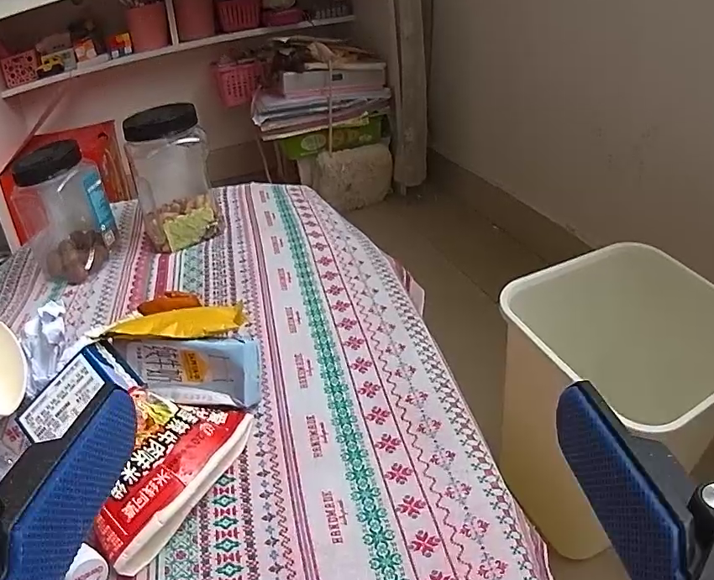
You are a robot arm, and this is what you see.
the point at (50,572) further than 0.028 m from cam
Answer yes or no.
Yes.
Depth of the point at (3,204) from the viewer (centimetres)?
97.3
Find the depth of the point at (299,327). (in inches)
18.5
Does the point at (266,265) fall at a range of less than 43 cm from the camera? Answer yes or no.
No.
